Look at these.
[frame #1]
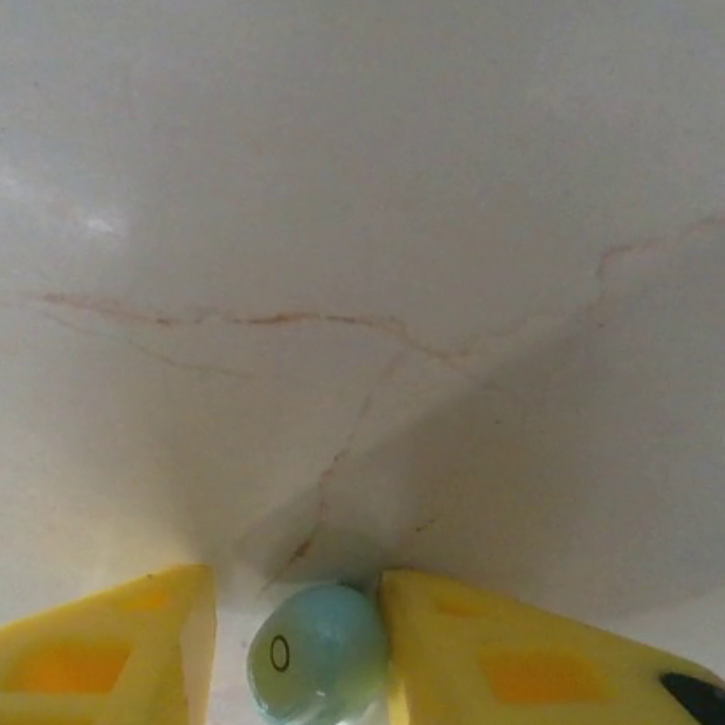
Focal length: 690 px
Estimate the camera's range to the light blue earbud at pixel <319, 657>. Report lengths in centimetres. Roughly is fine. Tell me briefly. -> The light blue earbud at pixel <319, 657> sits about 8 centimeters away.
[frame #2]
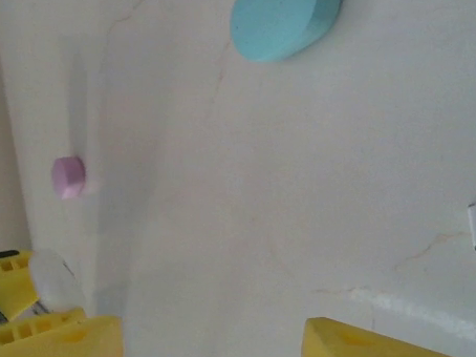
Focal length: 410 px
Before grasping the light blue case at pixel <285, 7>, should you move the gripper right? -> yes
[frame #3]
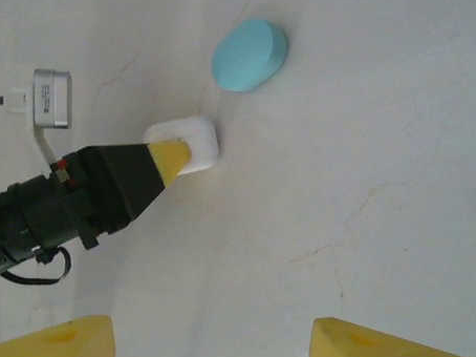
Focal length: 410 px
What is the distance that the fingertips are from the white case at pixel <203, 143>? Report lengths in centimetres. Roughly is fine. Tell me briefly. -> 25 centimeters from the fingertips.
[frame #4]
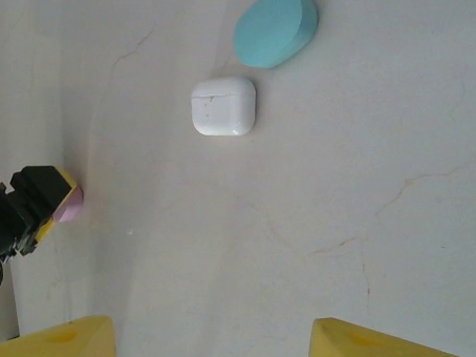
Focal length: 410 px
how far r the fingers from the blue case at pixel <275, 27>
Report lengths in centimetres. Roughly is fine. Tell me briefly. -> That's about 22 centimeters.
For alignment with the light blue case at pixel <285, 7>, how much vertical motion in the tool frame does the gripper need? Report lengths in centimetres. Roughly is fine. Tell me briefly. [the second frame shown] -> Just 6 centimeters up.
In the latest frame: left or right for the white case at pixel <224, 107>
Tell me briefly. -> The white case at pixel <224, 107>? right.
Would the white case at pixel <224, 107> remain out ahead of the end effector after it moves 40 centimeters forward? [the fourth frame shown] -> no
